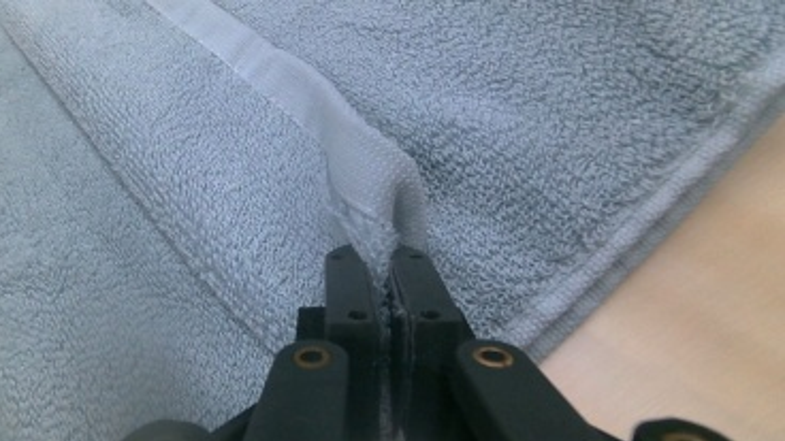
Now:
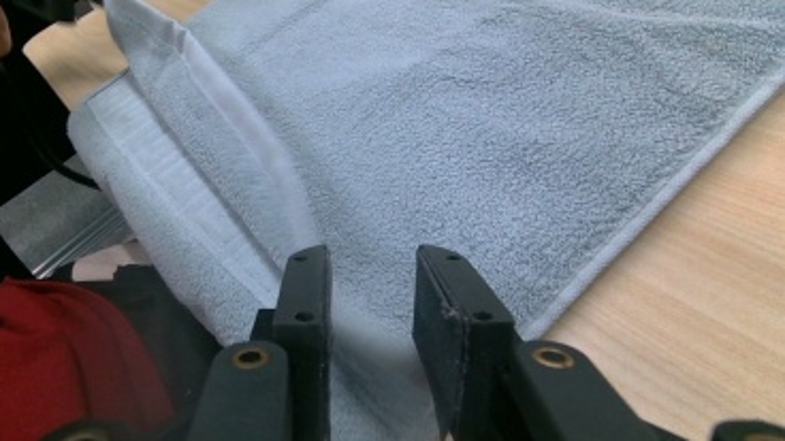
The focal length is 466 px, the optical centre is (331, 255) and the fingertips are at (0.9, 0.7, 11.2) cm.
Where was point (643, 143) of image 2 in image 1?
[602, 147]
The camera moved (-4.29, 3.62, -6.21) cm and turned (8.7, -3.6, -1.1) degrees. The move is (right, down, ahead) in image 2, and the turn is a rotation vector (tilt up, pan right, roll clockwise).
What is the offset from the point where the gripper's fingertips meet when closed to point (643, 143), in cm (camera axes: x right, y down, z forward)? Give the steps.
Same point in image 1: (602, 147)
Lens distortion: small
Corrected for the turn = (602, 147) rotated by (-8.7, 3.6, 1.1) degrees = (637, 222)
Parallax in y = 222 - 143 = 79 px
Pixels from centre = 222 - 255 = -33 px
Depth = (focal length * move down - pixels from centre * move ahead) / parallax = (466 * 3.62 - (-33) * (-6.21)) / 79 = (1686.92 - 204.93) / 79 = 1481.99 / 79 = 18.8 cm
Right of the camera = (x - centre x) * depth / focal length = (643 - 331) * 18.8 / 466 = 12.6 cm
Down from the camera = (y - centre y) * depth / focal length = (143 - 255) * 18.8 / 466 = -4.5 cm
Offset = (right, down, depth) - fingertips = (12.6, -4.5, 18.8) - (0.9, 0.7, 11.2) = (11.7, -5.2, 7.6) cm
Is that point where the fingertips would close? no
